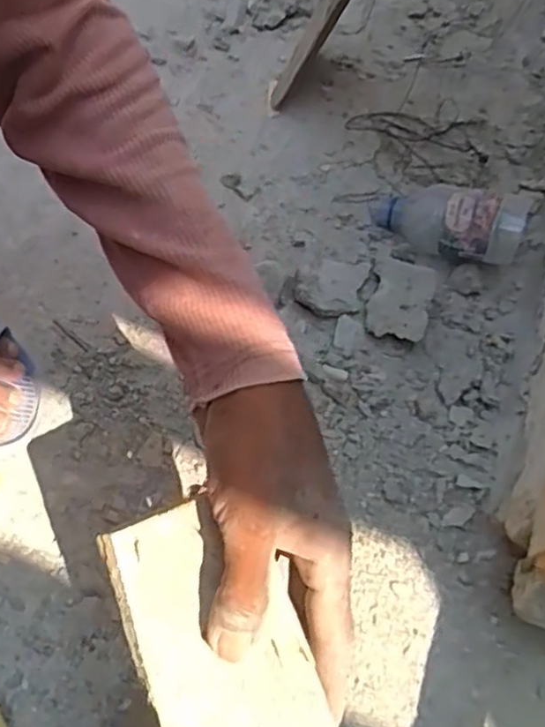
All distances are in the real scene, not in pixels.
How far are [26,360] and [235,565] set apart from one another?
313 millimetres

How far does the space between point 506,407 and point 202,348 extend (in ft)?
1.17

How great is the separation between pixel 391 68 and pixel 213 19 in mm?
222

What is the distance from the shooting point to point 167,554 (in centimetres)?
31.6

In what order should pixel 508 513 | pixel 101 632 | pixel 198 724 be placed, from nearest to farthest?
1. pixel 198 724
2. pixel 101 632
3. pixel 508 513

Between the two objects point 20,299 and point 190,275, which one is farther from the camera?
point 20,299

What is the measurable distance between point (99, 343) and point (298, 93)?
40.7cm

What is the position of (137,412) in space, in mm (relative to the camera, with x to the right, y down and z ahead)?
(-115, 40, 538)

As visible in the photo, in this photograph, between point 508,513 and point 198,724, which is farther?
point 508,513

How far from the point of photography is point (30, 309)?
1.851 feet

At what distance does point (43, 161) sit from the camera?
1.070ft

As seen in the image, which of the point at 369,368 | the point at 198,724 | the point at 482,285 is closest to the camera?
the point at 198,724

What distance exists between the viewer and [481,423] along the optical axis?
1.916 ft

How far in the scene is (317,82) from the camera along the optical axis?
30.70 inches

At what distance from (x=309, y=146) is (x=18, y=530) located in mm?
489

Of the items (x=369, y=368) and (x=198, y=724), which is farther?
(x=369, y=368)

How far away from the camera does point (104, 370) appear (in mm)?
549

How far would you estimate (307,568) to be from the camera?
31.0 cm

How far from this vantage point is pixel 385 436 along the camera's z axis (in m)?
0.57

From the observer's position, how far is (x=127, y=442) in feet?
1.72

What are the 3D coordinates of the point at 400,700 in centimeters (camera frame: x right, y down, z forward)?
(7.9, 22.6, 48.3)

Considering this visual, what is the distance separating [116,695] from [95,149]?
34.8 centimetres

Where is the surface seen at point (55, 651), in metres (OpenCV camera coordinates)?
(-0.150, 0.195, 0.442)
